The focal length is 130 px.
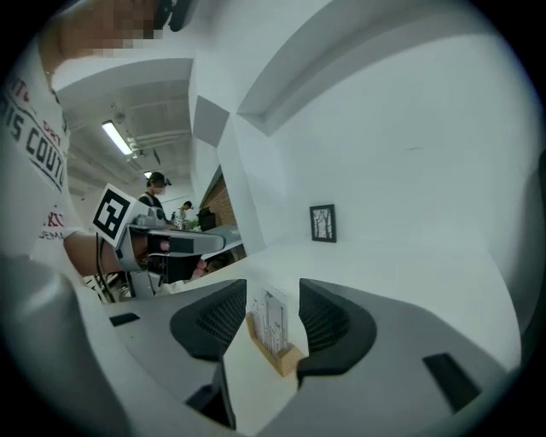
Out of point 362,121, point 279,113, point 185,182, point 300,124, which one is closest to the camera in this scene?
point 362,121

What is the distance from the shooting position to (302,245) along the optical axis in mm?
549

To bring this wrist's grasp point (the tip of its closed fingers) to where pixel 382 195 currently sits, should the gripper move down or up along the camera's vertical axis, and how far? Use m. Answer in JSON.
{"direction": "up", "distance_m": 0.117}

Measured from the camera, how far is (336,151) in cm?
40.6

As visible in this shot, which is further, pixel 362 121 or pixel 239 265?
pixel 239 265

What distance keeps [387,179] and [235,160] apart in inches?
26.84

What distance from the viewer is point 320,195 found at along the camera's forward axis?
1.710 feet

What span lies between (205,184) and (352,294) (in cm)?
230.8

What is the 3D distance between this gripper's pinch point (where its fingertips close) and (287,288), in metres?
0.259

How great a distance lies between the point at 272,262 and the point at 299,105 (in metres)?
0.663

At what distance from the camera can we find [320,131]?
426 millimetres

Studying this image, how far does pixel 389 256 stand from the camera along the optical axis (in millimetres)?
292

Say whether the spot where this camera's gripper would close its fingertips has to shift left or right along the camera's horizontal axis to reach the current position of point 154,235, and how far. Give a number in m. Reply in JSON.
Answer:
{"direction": "left", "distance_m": 0.152}

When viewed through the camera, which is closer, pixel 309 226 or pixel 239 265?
pixel 239 265

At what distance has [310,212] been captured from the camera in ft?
1.845

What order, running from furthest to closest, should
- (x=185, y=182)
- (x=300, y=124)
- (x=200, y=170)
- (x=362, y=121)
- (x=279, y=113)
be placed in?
1. (x=185, y=182)
2. (x=200, y=170)
3. (x=279, y=113)
4. (x=300, y=124)
5. (x=362, y=121)

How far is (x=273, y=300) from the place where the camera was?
14.1cm

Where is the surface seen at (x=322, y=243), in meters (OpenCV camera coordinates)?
(0.212, 0.113, 0.510)

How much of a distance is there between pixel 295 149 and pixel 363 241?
0.482 metres

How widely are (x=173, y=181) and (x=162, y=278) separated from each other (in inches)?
192.75

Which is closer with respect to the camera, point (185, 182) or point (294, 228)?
point (294, 228)

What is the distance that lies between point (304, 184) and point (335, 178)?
16.0 cm

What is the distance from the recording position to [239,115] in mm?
569

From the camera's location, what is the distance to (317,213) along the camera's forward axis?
1.763 ft

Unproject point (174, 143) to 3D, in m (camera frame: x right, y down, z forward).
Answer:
(-2.299, -1.719, 2.383)

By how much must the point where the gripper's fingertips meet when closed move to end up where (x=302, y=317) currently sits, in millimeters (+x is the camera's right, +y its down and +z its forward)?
(31, 26, -21)

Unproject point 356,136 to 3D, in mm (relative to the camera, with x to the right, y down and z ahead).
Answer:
(272, -257, 334)
